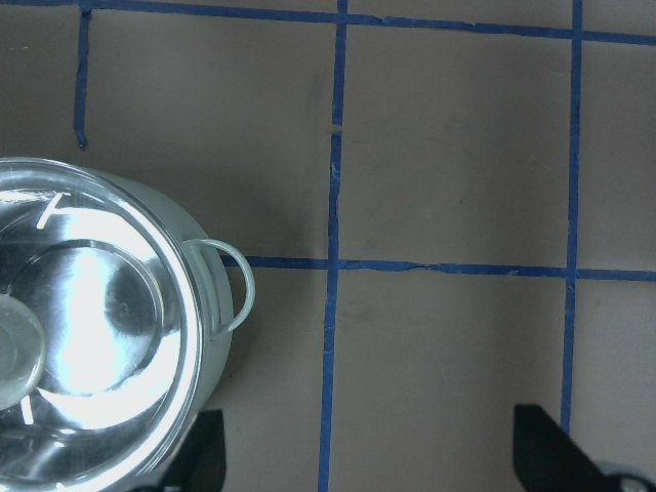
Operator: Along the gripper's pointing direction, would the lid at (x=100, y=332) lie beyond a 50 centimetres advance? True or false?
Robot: False.
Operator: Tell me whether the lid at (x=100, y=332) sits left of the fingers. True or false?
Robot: True.
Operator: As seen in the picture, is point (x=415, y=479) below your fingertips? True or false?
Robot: True.
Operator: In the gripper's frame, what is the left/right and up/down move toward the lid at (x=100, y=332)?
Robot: Left by 20.9 centimetres; down by 4.4 centimetres.
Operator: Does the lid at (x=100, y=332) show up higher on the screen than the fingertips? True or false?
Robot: True.
